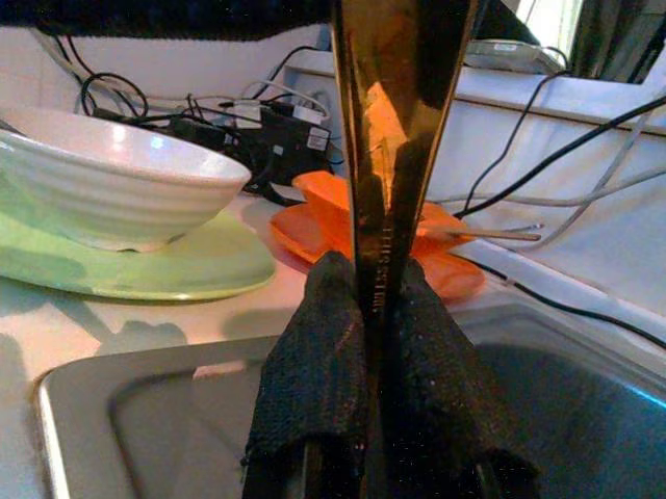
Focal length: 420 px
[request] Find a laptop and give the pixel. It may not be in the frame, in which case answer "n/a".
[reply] n/a
